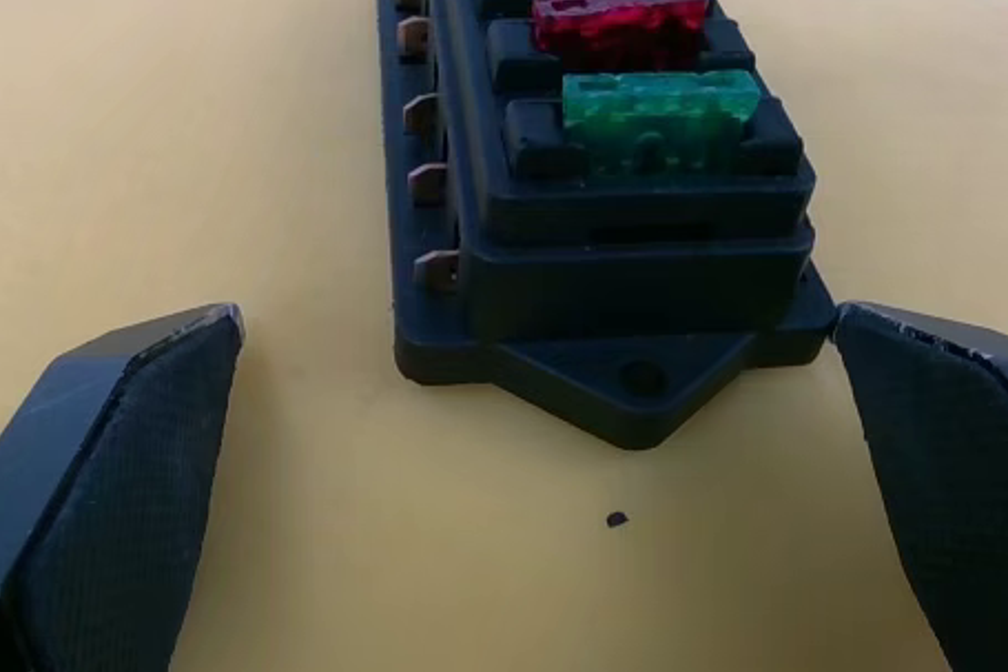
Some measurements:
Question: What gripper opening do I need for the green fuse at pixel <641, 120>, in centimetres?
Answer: 1.1 centimetres

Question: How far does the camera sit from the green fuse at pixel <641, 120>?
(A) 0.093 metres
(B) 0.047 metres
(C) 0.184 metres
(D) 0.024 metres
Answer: A

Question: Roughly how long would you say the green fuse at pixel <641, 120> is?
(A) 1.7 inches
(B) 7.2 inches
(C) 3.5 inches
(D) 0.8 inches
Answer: D

